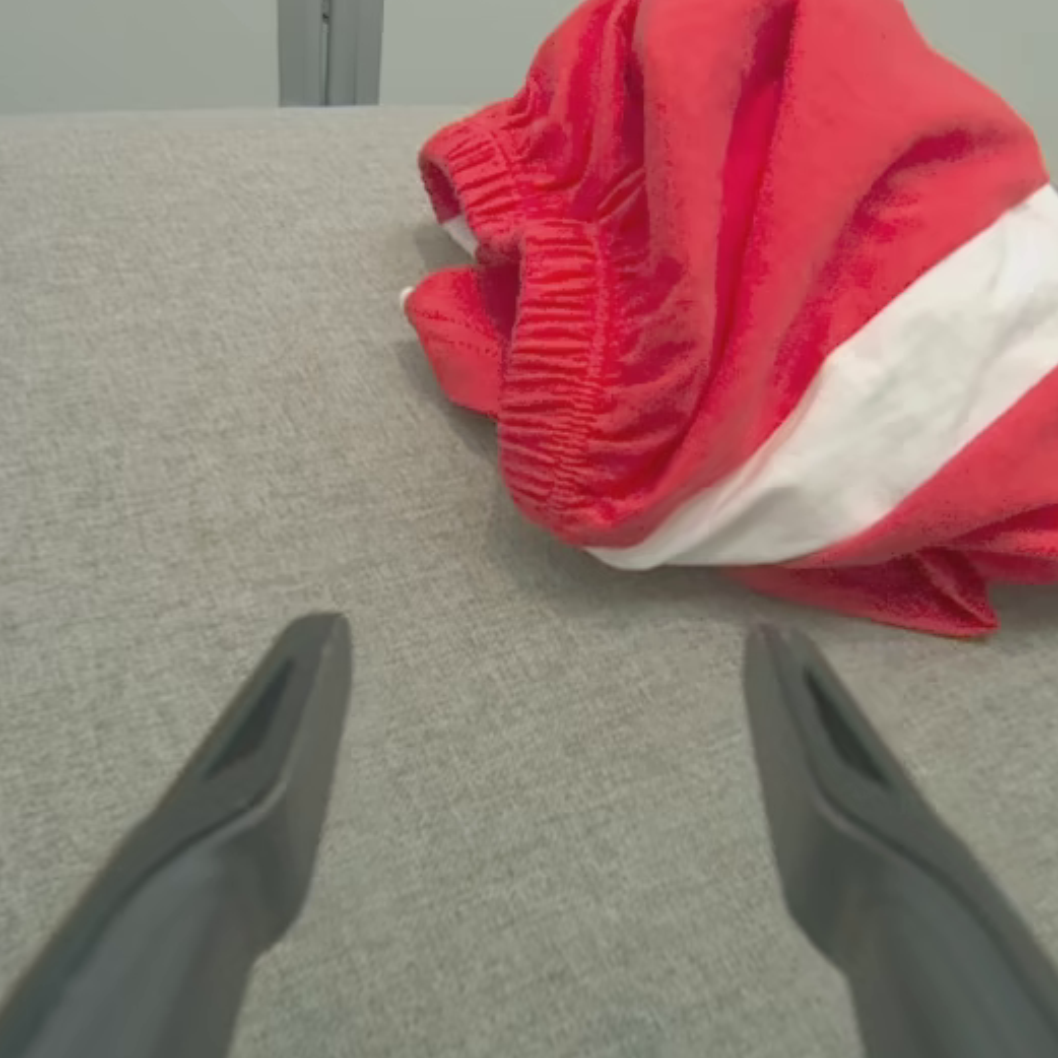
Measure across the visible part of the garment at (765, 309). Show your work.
Real size ≈ 15.9 cm
Opposite edges: (543, 49), (997, 580)
Apparent size = sqrt((997 - 543)^2 + (580 - 49)^2) = 699 px
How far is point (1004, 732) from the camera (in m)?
0.195
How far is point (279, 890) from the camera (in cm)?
8.3
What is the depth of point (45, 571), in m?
0.179
